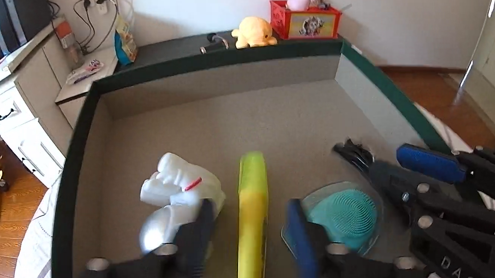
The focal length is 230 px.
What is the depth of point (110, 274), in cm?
6.3
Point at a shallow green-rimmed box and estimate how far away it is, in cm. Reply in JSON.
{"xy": [77, 139], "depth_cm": 14.7}
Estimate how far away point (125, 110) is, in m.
0.216
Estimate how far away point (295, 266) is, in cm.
13.6
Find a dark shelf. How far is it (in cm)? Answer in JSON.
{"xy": [179, 48], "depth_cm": 99.2}
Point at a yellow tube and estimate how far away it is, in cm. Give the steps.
Pixel: (251, 233)
Edges: (238, 232), (266, 232)
Span in the image = 266 − 238 = 28 px
Actual span ≈ 1.7 cm
Distance from the camera = focal length × actual span / span in the image = 230 × 1.7 / 28 = 14.0 cm
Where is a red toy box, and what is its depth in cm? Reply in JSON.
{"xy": [305, 20], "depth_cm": 99.0}
